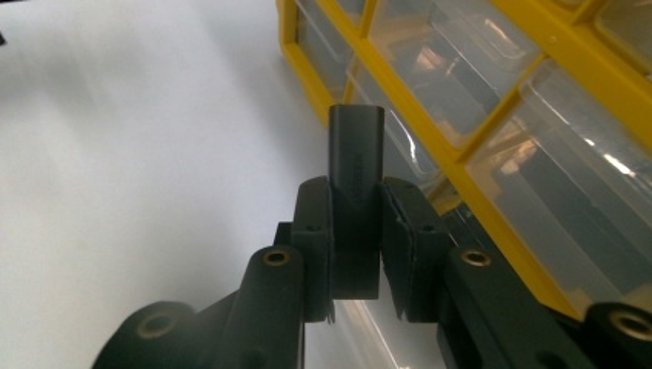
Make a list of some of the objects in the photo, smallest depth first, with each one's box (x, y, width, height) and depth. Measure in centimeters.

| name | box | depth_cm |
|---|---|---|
| clear plastic drawer | [467, 62, 185, 250] | 15.3 |
| yellow drawer organizer | [277, 0, 375, 318] | 15.3 |
| clear plastic drawer | [372, 0, 166, 146] | 18.4 |
| clear plastic drawer | [349, 63, 91, 129] | 23.7 |
| clear plastic drawer | [297, 0, 55, 101] | 31.7 |

